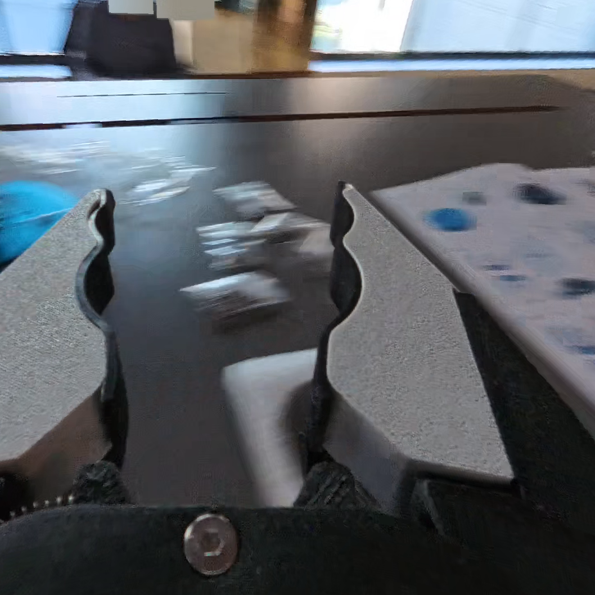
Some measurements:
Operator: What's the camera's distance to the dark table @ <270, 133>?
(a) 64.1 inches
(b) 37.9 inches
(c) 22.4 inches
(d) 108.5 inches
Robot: (c)
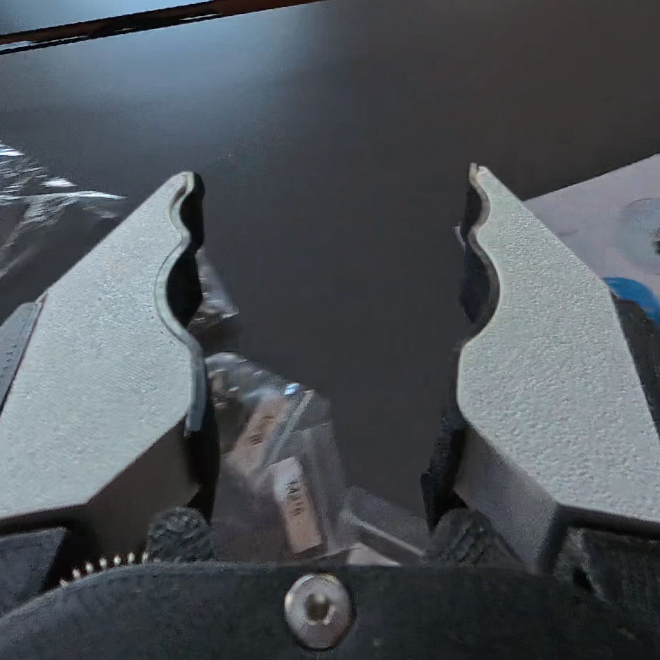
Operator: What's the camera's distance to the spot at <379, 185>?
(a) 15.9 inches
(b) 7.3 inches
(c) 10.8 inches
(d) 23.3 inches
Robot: (c)
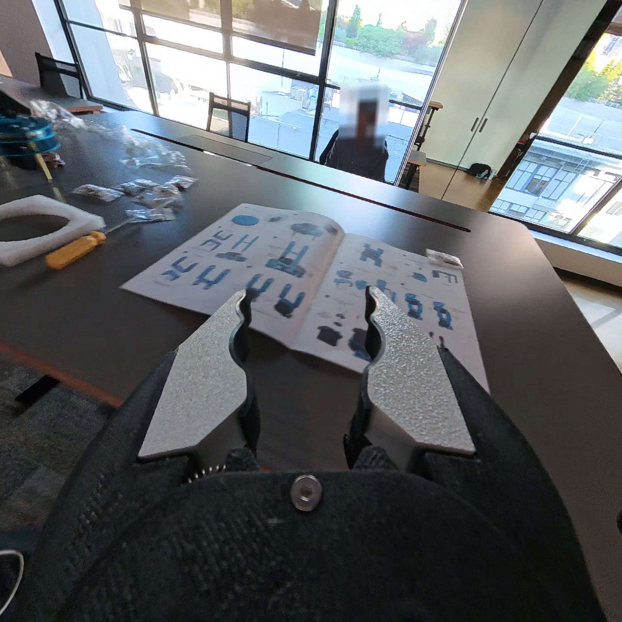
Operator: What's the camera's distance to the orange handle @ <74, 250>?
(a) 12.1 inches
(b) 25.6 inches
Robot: (a)
